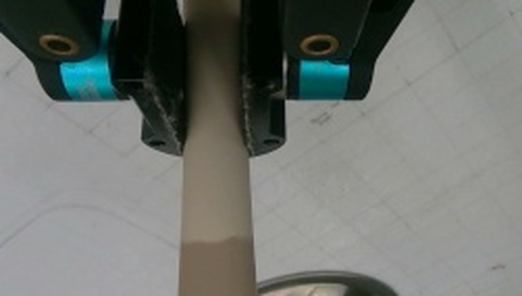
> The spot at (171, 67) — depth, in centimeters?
8.5 cm
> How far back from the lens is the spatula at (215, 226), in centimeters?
8.2 cm
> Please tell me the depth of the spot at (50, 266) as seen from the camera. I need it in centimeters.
25.2 cm
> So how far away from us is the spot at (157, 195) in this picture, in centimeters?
22.5 cm
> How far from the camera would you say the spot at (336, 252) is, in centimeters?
27.3 cm
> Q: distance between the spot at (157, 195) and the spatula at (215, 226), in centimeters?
15.0 cm
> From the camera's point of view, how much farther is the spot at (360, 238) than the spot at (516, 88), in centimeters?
6.0 cm
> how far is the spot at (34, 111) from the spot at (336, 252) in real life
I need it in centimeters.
18.1 cm
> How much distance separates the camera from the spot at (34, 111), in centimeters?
18.6 cm
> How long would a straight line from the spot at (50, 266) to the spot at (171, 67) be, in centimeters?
21.0 cm
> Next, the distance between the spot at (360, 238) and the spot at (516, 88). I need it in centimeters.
11.7 cm
